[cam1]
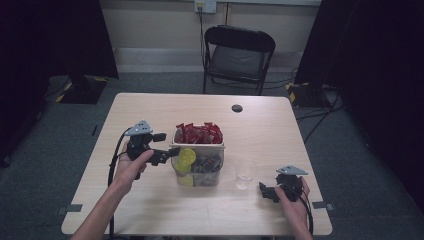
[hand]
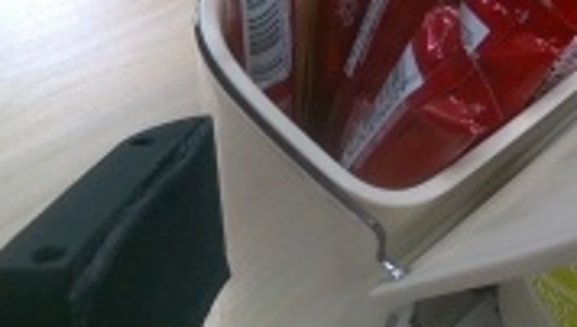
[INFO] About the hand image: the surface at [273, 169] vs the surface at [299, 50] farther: the surface at [299, 50]
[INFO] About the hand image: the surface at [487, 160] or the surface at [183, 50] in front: the surface at [487, 160]
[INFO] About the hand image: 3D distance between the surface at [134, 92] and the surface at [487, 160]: 22.1 cm
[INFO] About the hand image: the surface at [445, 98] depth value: 12.0 cm
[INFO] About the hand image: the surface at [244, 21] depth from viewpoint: 13.9 cm
